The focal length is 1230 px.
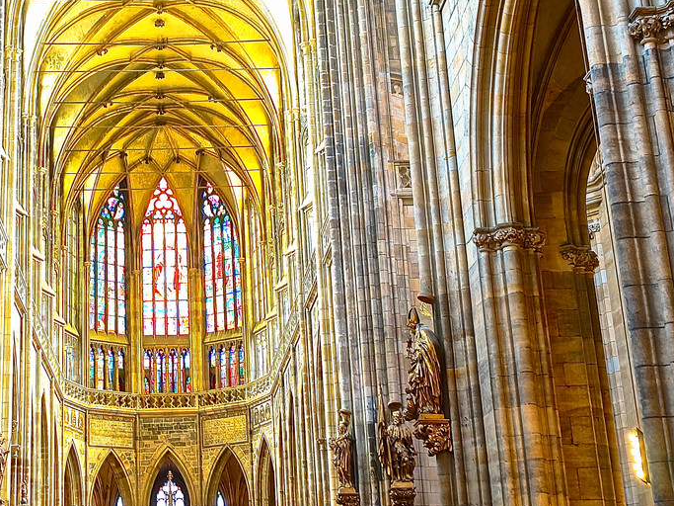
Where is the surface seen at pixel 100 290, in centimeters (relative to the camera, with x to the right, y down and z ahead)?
(-963, 152, 4965)

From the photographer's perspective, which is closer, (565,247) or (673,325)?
(673,325)

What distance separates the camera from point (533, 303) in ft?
48.3

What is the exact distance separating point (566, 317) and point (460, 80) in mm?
3259

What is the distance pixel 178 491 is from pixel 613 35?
41.3 metres

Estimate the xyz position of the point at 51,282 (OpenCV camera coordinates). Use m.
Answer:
(-10.16, 1.07, 43.31)

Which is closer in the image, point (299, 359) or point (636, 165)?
point (636, 165)

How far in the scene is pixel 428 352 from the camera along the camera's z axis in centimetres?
1592

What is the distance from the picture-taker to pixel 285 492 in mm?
40055

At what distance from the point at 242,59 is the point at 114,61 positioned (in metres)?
4.41

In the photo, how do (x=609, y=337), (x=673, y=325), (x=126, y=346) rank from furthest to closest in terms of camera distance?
(x=126, y=346) → (x=609, y=337) → (x=673, y=325)

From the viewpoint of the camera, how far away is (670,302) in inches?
378

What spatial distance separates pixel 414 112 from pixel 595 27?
698cm

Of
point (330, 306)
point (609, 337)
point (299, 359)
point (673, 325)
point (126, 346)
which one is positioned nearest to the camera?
point (673, 325)

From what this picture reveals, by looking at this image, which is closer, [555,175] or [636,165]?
[636,165]

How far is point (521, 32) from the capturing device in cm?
1462

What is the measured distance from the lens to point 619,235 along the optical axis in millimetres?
10063

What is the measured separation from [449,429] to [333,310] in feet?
46.5

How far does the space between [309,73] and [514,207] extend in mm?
18050

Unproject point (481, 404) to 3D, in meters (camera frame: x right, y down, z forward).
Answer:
(1.67, 1.78, 15.19)

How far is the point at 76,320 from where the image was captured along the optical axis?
47.1m

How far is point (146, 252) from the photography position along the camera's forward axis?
51317 mm

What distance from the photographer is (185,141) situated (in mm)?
50223
